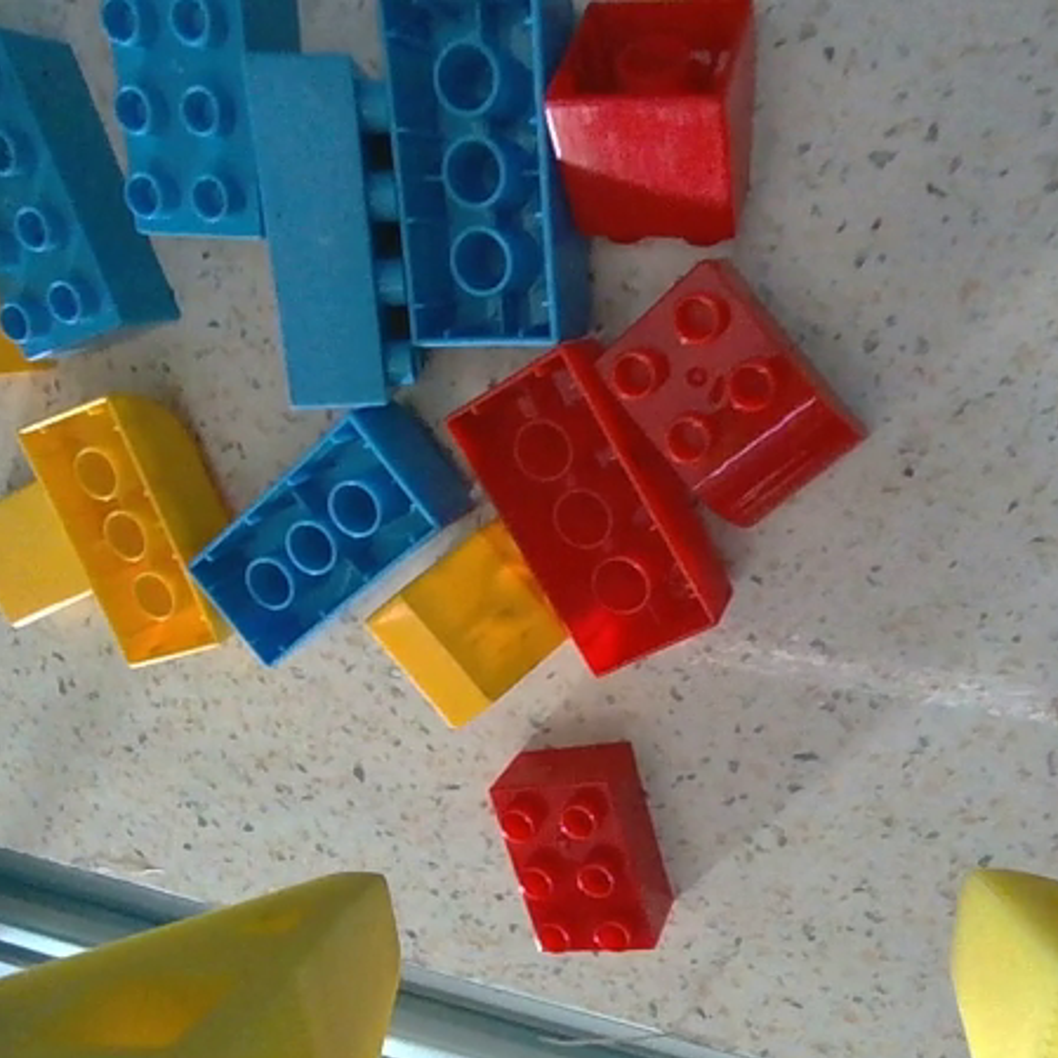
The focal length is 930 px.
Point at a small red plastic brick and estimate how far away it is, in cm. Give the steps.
Pixel: (573, 814)
Edge pixels: (555, 750), (611, 950)
Size in the image = √((611 − 555)² + (950 − 750)²) = 208 px
True size ≈ 5.0 cm
Distance = focal length × true size / size in the image = 930 × 5.0 / 208 = 22.4 cm
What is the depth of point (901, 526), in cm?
19.6
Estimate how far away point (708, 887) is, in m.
0.239
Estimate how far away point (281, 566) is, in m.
0.213
